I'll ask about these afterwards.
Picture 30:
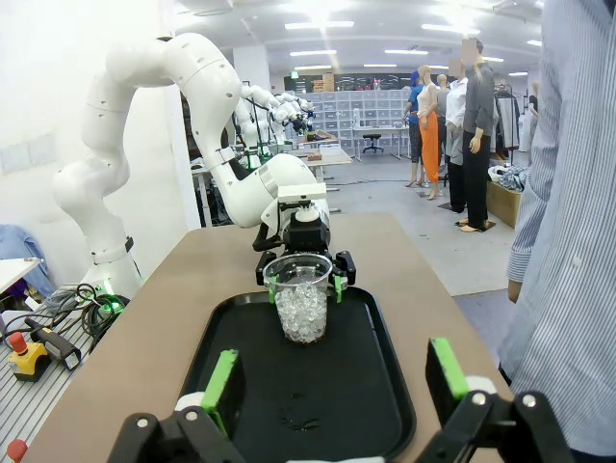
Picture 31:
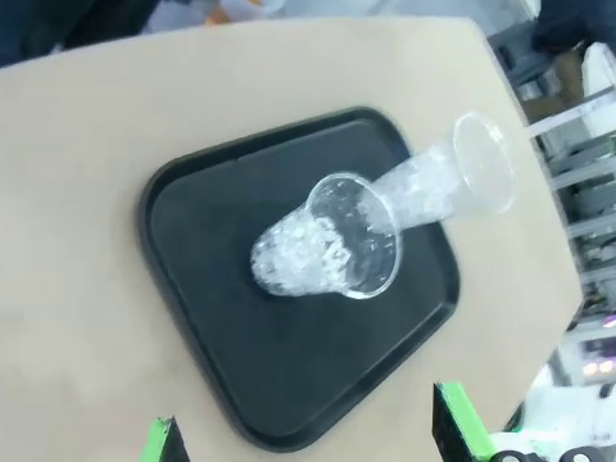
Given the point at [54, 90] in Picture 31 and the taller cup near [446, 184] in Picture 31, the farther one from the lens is the taller cup near [446, 184] in Picture 31.
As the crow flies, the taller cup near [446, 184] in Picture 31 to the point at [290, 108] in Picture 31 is 0.18 meters.
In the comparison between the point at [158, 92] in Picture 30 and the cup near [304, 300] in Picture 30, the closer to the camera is the cup near [304, 300] in Picture 30.
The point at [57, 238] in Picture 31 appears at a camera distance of 0.32 meters.
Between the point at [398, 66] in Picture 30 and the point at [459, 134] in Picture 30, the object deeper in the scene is the point at [398, 66] in Picture 30.
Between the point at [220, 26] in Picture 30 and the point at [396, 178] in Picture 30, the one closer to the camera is the point at [220, 26] in Picture 30.
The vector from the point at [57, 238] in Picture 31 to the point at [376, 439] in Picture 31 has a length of 0.36 meters.
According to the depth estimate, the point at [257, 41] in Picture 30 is 5.28 meters from the camera.
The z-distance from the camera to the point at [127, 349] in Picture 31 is 0.32 meters.
